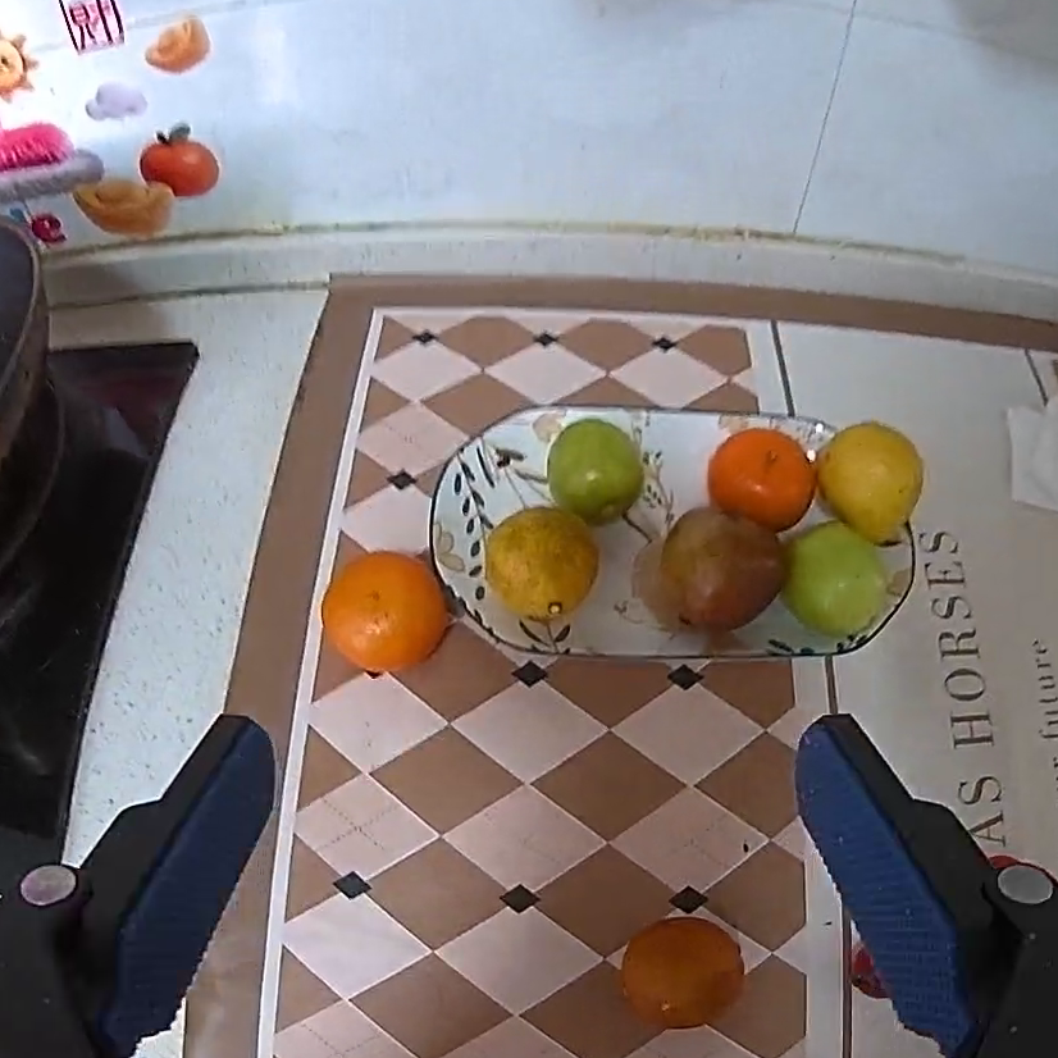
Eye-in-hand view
### With y pointing up, when moving the mouse from the brown-red pear to the darker orange @ (680, 971), is the vertical offset negative or positive?
negative

### Looking from the bottom of the picture upward, is the brown-red pear seen later than the darker orange @ (680, 971)?
yes

